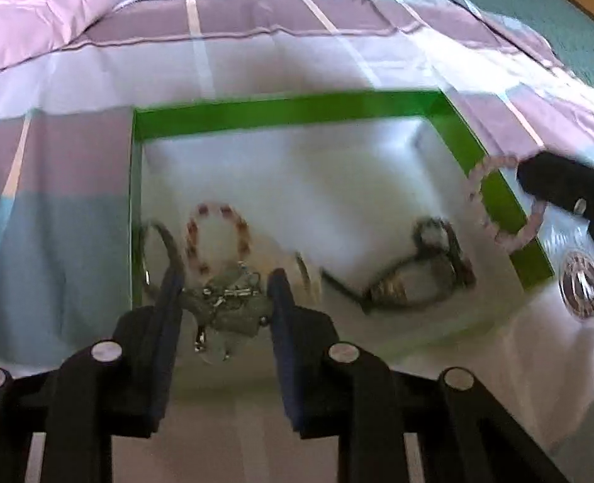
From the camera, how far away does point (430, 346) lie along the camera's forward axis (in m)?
0.267

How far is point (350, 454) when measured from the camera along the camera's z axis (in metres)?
0.058

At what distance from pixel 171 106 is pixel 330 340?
234mm

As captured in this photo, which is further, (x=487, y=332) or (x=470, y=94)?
(x=470, y=94)

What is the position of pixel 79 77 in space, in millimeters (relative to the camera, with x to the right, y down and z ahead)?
(-255, -192, 378)

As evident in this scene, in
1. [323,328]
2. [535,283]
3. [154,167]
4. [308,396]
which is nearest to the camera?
[308,396]

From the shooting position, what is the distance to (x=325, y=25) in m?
0.509

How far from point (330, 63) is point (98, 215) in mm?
333

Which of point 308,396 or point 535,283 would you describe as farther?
point 535,283

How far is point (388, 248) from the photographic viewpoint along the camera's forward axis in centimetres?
31.1

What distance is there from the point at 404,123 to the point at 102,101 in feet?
1.033

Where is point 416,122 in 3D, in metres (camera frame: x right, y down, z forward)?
(0.118, -0.109, 0.348)

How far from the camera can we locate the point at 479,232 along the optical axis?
0.308m

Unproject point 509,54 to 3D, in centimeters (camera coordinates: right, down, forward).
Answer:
(39.3, -30.1, 55.2)

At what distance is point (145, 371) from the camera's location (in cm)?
7.4

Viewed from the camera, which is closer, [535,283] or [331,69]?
[535,283]

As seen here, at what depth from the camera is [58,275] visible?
250 mm

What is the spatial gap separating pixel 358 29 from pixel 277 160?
31.9 cm

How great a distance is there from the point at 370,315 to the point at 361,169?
0.141 metres

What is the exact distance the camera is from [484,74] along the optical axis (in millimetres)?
475

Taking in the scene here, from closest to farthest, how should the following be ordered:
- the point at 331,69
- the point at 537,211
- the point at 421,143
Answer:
the point at 537,211 → the point at 421,143 → the point at 331,69

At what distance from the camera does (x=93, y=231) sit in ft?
0.909

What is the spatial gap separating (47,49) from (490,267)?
0.573 meters
